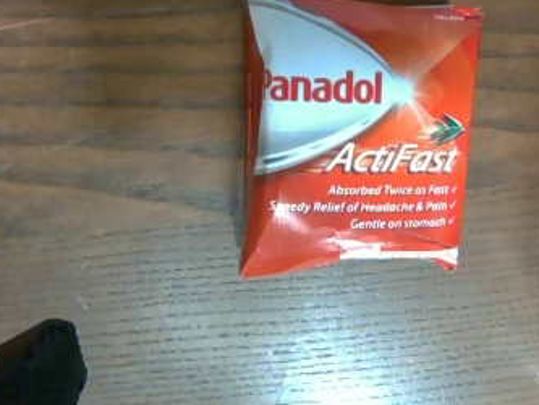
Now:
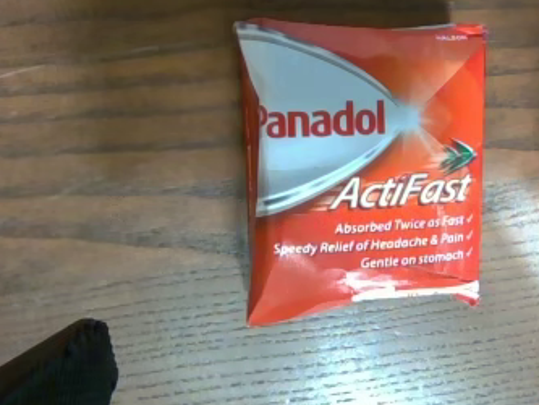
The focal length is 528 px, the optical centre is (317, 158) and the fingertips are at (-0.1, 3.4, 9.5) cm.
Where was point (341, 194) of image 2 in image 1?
[336, 157]
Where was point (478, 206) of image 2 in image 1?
[462, 178]
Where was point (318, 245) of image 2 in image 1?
[311, 204]
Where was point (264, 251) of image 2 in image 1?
[260, 207]
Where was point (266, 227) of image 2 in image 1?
[263, 185]
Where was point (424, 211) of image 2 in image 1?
[412, 179]
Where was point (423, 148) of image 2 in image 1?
[415, 119]
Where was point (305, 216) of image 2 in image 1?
[301, 176]
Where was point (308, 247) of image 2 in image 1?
[302, 205]
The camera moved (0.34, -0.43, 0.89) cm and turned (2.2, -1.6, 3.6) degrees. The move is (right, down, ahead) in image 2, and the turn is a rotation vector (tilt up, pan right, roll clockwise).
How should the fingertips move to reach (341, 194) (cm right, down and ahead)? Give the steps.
In image 1: (336, 157)
Lens distortion: small
Corrected for the turn = (336, 157) rotated by (-2.2, 1.6, -3.6) degrees = (351, 176)
Shift in y = 176 − 194 = -18 px
Pixels from centre = 176 − 158 = 18 px
Depth = (focal length × move down − pixels from centre × move ahead) ÷ shift = (528 × (-0.43) − 18 × 0.89) ÷ (-18) = (-227.04 − 16.02) ÷ (-18) = -243.06 ÷ (-18) = 13.5 cm
Right of the camera = (x − centre x) × depth ÷ focal length = (341 − 317) × 13.5 ÷ 528 = 0.6 cm
Down from the camera = (y − centre y) × depth ÷ focal length = (194 − 158) × 13.5 ÷ 528 = 0.9 cm
From the fingertips = (right, down, depth) − fingertips = (0.6, 0.9, 13.5) − (-0.1, 3.4, 9.5) = (0.7, -2.5, 4.0) cm
Between the fingers? no
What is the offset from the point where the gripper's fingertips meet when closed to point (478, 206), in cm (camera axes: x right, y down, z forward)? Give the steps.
In image 1: (462, 178)
Lens distortion: small
Corrected for the turn = (462, 178) rotated by (-2.2, 1.6, -3.6) degrees = (480, 189)
Shift in y = 189 − 206 = -17 px
Pixels from centre = 189 − 158 = 31 px
Depth = (focal length × move down − pixels from centre × move ahead) ÷ shift = (528 × (-0.43) − 31 × 0.89) ÷ (-17) = (-227.04 − 27.59) ÷ (-17) = -254.63 ÷ (-17) = 15.0 cm
Right of the camera = (x − centre x) × depth ÷ focal length = (478 − 317) × 15.0 ÷ 528 = 4.6 cm
Down from the camera = (y − centre y) × depth ÷ focal length = (206 − 158) × 15.0 ÷ 528 = 1.4 cm
From the fingertips = (right, down, depth) − fingertips = (4.6, 1.4, 15.0) − (-0.1, 3.4, 9.5) = (4.7, -2.0, 5.5) cm
Between the fingers? no
